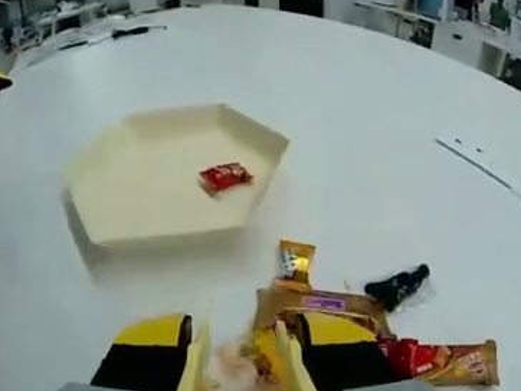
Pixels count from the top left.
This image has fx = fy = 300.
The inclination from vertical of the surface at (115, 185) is 87 degrees.
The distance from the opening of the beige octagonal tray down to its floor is 28 mm.
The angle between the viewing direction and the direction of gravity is 48 degrees.
